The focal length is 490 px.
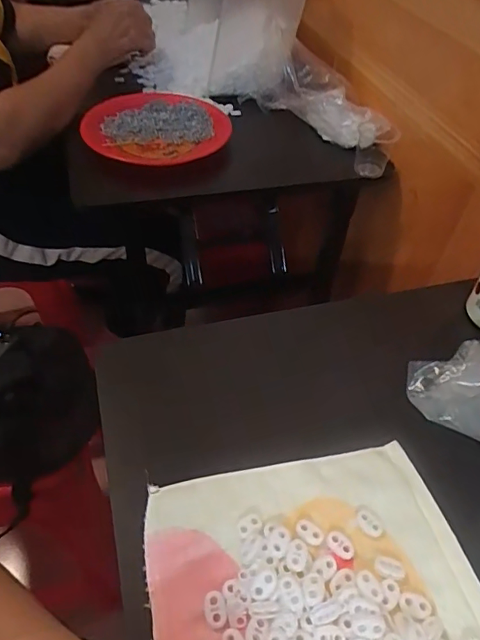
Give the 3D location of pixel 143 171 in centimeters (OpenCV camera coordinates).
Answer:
(-14.9, -23.0, 75.1)

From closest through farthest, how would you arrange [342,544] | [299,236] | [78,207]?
1. [342,544]
2. [78,207]
3. [299,236]

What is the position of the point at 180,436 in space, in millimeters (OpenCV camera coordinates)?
(-91, 177, 740)

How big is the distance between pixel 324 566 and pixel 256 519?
0.194ft

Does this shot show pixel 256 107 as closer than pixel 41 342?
No

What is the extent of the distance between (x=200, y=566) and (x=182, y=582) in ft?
0.051

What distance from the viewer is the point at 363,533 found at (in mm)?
376

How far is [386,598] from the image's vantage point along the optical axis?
13.49 inches

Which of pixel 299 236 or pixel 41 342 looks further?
pixel 299 236

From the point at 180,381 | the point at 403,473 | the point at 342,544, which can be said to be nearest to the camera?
the point at 342,544

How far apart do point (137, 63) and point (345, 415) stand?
32.27 inches

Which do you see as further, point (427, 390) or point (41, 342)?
point (41, 342)

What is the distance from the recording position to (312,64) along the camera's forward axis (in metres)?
0.908

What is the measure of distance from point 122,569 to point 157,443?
221mm

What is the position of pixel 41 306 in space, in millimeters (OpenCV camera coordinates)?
(-441, -31, 1081)

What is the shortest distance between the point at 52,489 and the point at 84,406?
0.450 feet

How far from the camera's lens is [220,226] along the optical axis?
96.8cm

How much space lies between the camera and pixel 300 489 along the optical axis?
1.310 ft

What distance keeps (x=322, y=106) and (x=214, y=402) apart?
0.555m

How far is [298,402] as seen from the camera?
2.336 ft

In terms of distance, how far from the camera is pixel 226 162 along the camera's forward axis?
2.456 feet

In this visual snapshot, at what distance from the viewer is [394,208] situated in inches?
34.31

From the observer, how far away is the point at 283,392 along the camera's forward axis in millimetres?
705
